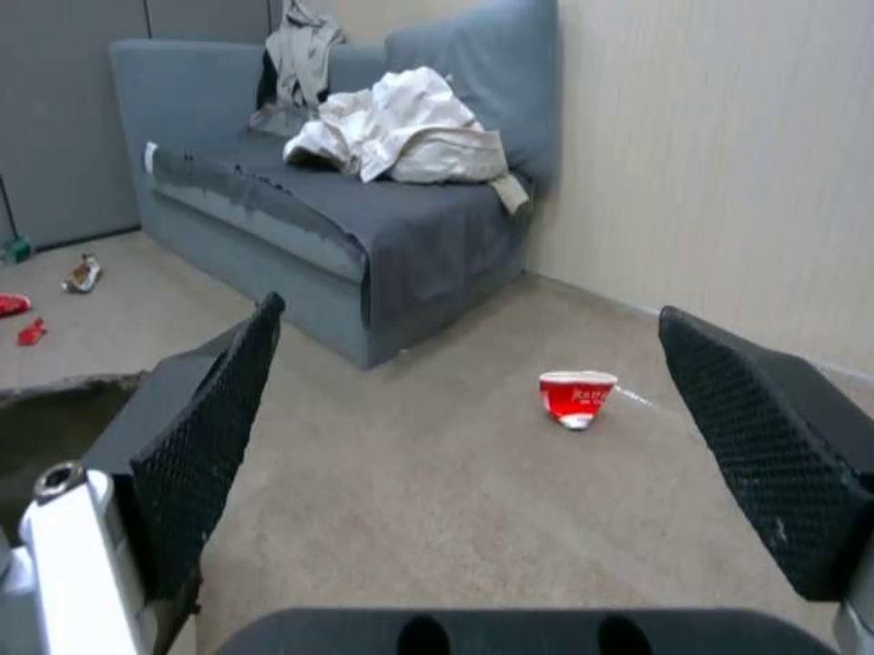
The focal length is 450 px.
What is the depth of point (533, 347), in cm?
118.3
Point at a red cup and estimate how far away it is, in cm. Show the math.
Location: (575, 397)
Edge pixels: (542, 400), (605, 400)
Apparent size = 605 - 542 = 63 px
Real size ≈ 12.9 cm
Distance from the camera = focal length * real size / apparent size = 450 * 12.9 / 63 = 92.1 cm
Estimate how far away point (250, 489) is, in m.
0.78
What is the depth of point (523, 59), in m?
1.29
